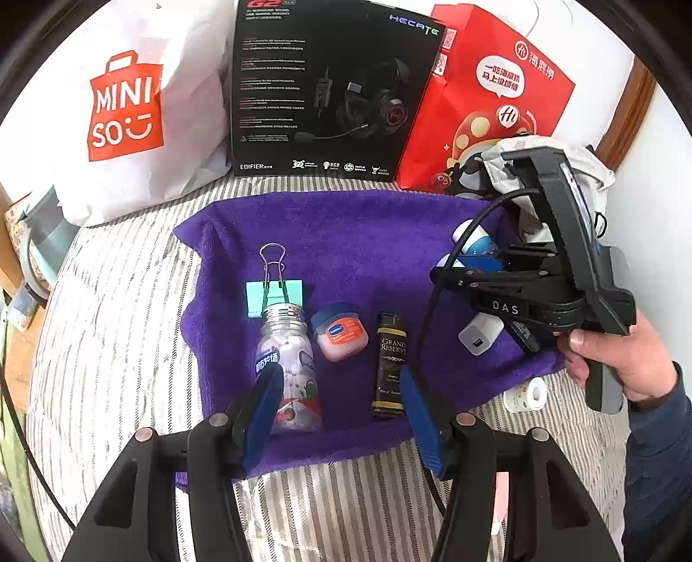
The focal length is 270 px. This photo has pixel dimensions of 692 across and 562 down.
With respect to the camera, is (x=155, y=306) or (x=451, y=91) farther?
(x=451, y=91)

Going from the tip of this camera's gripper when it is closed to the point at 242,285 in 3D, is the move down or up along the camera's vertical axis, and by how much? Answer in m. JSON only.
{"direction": "up", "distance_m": 0.046}

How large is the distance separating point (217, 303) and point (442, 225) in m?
0.25

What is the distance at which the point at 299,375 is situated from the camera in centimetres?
14.2

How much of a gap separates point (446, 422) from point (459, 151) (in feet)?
1.05

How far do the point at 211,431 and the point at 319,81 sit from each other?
0.30 meters

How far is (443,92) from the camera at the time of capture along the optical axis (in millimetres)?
212

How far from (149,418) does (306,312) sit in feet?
0.49

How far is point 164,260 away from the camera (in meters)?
0.21

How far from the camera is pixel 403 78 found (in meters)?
0.21

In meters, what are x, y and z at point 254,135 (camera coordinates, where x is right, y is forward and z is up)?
(-0.099, 0.246, 0.186)

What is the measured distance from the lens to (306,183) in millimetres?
303

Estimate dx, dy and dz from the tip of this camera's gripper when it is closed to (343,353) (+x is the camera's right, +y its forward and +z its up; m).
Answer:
(0.001, 0.045, -0.001)

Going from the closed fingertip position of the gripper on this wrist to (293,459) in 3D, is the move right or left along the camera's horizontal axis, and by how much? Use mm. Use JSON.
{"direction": "left", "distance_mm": 25}

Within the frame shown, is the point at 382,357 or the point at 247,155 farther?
the point at 247,155

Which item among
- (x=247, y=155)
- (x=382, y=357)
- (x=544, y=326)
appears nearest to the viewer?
(x=544, y=326)

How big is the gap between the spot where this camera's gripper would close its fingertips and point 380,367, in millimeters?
57

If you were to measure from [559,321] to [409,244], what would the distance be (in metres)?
0.17

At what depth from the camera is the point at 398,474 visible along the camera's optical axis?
152mm

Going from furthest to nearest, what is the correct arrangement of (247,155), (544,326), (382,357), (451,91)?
(247,155) → (451,91) → (382,357) → (544,326)

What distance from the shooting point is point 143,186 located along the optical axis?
0.20m

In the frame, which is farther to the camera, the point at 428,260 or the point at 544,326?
the point at 428,260

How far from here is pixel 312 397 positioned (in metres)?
0.14

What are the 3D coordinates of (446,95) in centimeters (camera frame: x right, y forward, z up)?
(11.7, 21.4, 22.8)

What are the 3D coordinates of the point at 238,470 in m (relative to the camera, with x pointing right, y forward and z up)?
(-0.030, 0.061, -0.050)

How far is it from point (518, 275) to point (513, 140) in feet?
0.65

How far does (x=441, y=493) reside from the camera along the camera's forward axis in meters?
0.15
